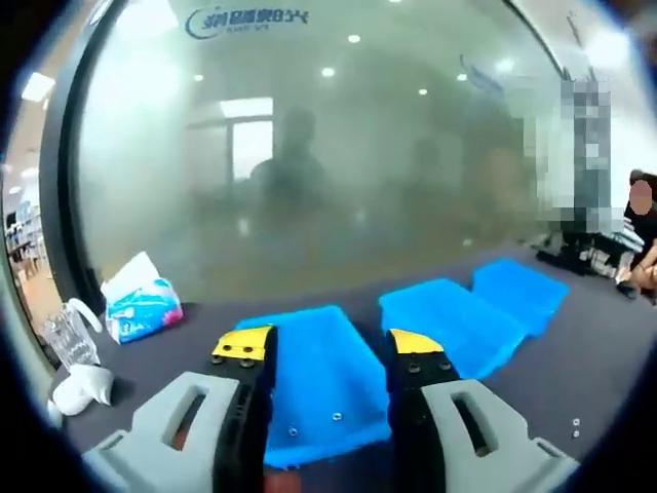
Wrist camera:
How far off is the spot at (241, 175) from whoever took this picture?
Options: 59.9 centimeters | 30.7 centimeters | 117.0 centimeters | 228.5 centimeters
30.7 centimeters
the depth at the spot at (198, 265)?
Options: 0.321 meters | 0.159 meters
0.321 meters
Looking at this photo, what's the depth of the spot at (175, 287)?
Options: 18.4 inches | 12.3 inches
12.3 inches
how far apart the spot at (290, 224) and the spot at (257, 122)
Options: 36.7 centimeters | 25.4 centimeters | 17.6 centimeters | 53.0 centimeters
17.6 centimeters
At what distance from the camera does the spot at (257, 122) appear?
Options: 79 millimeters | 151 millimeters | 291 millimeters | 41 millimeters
291 millimeters
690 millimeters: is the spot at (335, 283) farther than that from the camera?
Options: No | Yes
No
